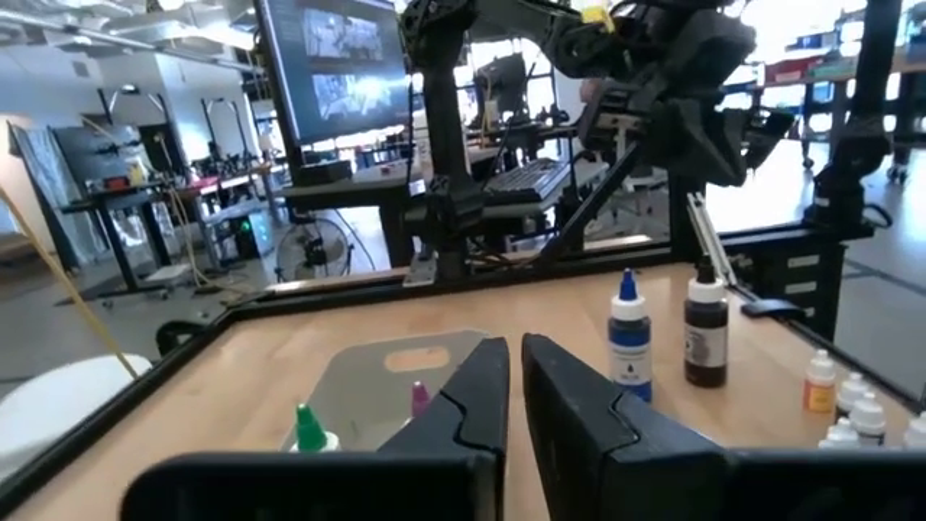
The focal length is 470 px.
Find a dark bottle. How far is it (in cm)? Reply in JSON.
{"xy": [706, 332], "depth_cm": 39.7}
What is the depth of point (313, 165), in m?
1.27
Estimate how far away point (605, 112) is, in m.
0.38
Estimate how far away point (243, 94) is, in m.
4.99
